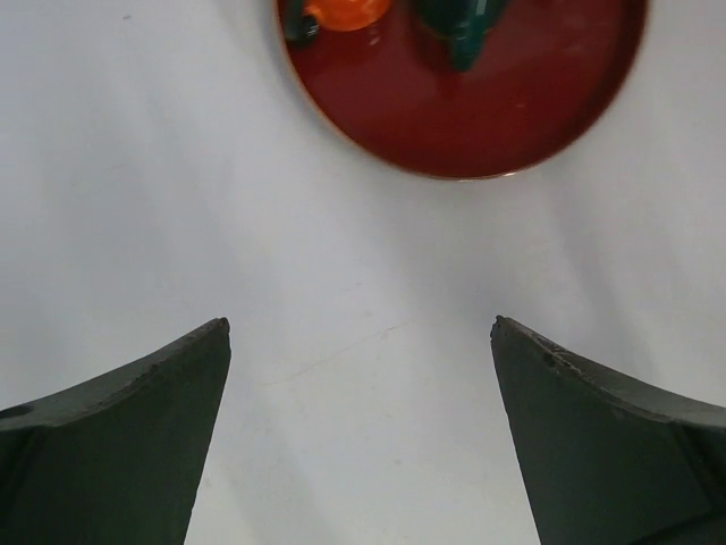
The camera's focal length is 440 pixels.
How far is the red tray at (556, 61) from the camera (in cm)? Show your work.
True span: about 25.4 cm
Edges: (305, 89), (618, 89)
Span in pixels = 618 - 305 = 313 px
Distance from the camera = focal length * true span / span in pixels = 440 * 25.4 / 313 = 35.7 cm
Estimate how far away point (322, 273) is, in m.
0.382
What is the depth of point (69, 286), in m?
0.383
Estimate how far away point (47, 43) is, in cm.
37.4
